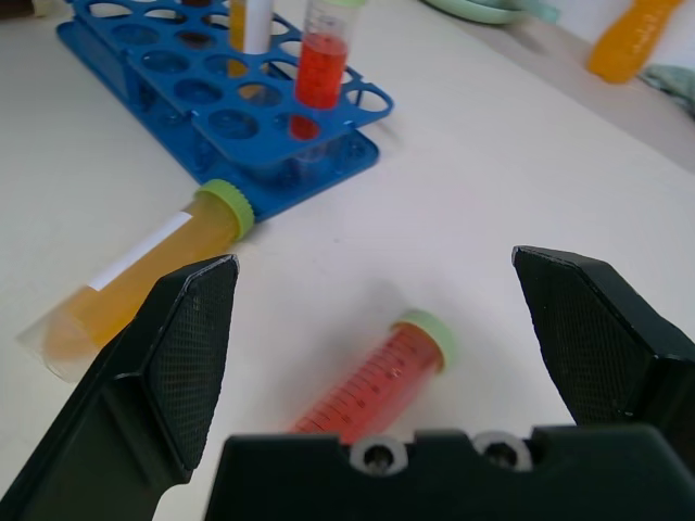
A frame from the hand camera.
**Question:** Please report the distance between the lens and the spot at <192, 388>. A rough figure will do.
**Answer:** About 7 centimetres

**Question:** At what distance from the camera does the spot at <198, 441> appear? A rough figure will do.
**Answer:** About 7 centimetres

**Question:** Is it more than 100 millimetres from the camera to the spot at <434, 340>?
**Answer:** Yes

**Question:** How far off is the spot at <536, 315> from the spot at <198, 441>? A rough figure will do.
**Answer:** About 7 centimetres

